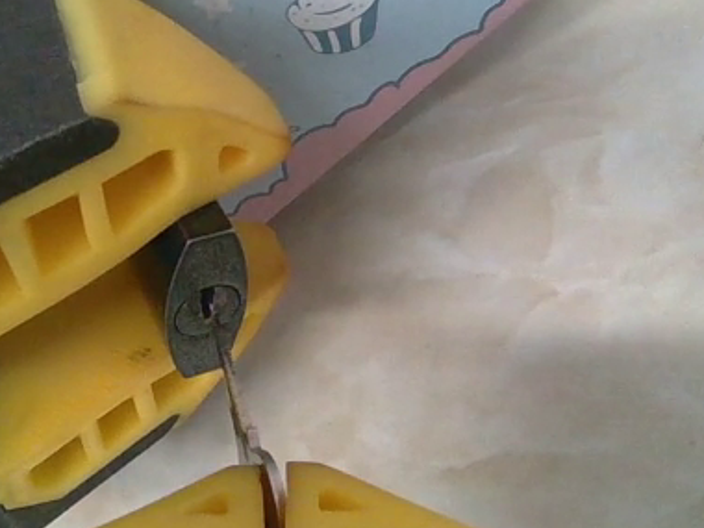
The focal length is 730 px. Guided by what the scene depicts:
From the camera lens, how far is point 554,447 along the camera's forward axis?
0.128 metres

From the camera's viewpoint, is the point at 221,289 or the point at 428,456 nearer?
the point at 221,289

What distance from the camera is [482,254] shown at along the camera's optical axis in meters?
0.151

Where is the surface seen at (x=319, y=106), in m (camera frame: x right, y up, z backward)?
(-0.007, 0.033, -0.150)

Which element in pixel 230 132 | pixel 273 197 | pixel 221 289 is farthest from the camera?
pixel 273 197

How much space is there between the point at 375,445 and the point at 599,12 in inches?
4.07

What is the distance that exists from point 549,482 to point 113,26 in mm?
99

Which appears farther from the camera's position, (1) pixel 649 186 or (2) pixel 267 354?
(2) pixel 267 354

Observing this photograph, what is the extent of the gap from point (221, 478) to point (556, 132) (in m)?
0.103

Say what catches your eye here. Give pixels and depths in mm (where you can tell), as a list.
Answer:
- padlock [208, 306]: 118 mm
- thin key [239, 417]

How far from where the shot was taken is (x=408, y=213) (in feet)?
0.545

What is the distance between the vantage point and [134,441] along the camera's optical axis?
0.421 ft

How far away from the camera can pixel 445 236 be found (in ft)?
0.520

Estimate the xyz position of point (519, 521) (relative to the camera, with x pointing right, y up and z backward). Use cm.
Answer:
(2.7, -4.2, -12.6)

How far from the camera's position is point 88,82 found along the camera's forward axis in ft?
0.276

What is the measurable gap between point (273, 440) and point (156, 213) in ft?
0.263

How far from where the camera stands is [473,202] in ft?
0.519

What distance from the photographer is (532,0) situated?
0.567 ft
